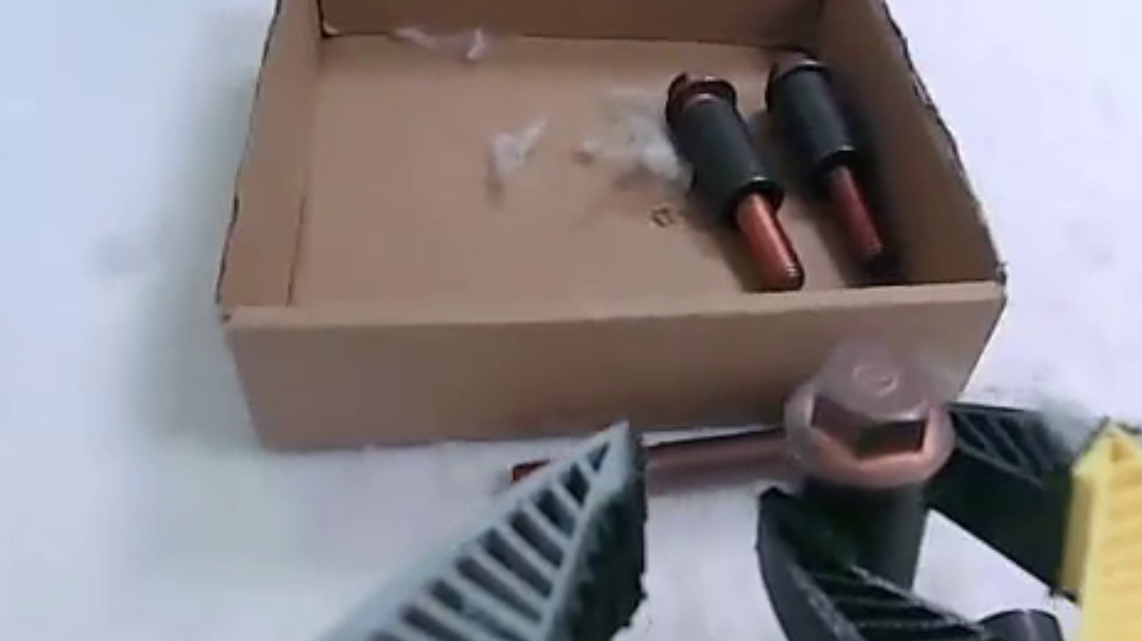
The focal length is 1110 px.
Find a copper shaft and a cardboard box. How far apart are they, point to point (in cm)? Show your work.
Copper shaft: pixel (859, 228), depth ≈ 29.9 cm
Cardboard box: pixel (573, 277), depth ≈ 29.0 cm
Offset in the image plane ≈ 7.7 cm
Depth offset = 29.9 − 29.0 = 0.9 cm
Straight-line distance = √(offset in the image plane² + depth offset²) = √(7.7² + 0.9²) = 7.8 cm
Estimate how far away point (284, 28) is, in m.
0.29
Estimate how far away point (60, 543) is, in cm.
22.6
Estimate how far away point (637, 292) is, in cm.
28.9
